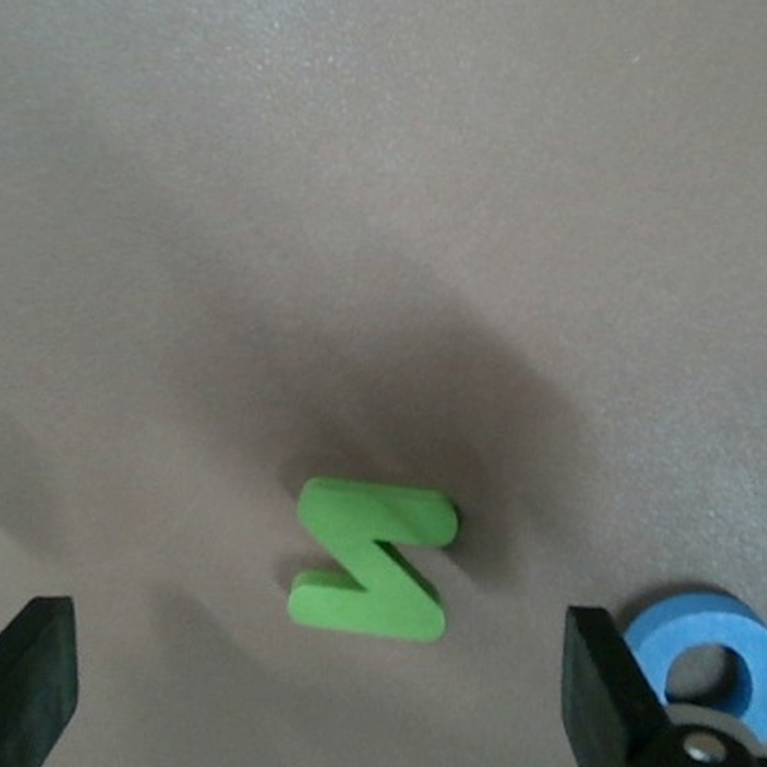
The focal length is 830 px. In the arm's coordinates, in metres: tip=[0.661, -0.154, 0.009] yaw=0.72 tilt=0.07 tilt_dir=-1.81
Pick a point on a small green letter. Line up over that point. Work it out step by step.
Small green letter: pixel (382, 598)
Going straight down, the gripper lands at: (324, 629)
Error right in the picture ~ 0.012 m
Error up in the picture ~ 0.007 m
Picture right, in the arm's axes = (cos(yaw), sin(yaw)) = (cos(0.72), sin(0.72)) = (0.752, 0.659)
Picture up, in the arm's axes = (-sin(yaw), cos(yaw)) = (-0.659, 0.752)
Move = error right * picture right + error up * picture up = 0.012 * (0.752, 0.659) + 0.007 * (-0.659, 0.752) = (0.004, 0.013) m
Goal = tip + move = (0.661, -0.154) + (0.004, 0.013) = (0.665, -0.141) m
Distance to move = sqrt(0.004**2 + 0.013**2) = 0.014 m
Lined up before the move (within 0.02 m)? 0.014 < 0.02, so yes
